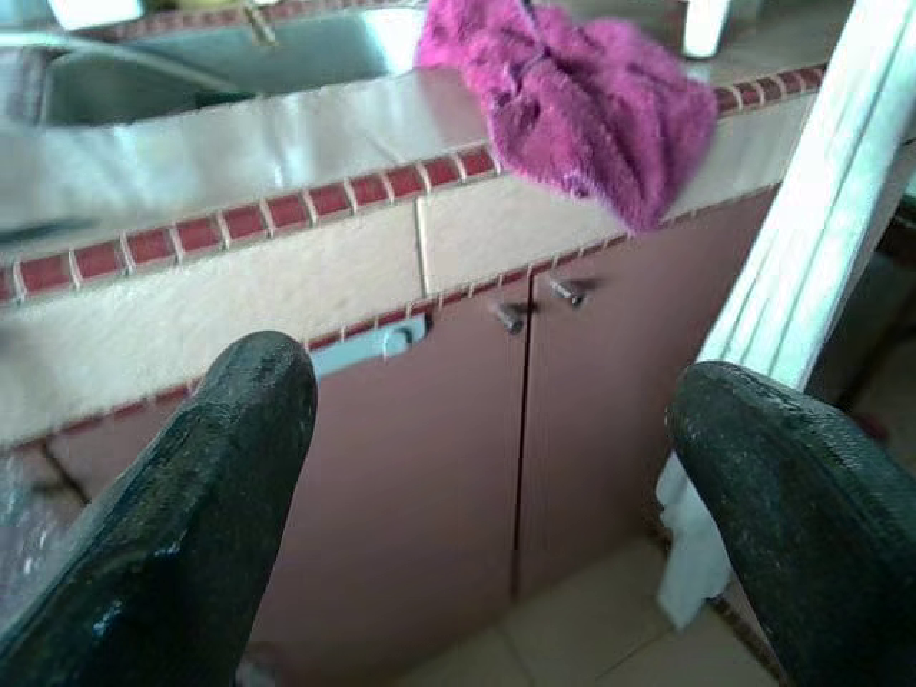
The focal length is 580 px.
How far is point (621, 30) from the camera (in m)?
0.352
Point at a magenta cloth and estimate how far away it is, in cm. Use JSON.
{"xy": [578, 100], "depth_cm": 30.2}
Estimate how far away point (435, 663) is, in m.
0.832
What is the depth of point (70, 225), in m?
0.254
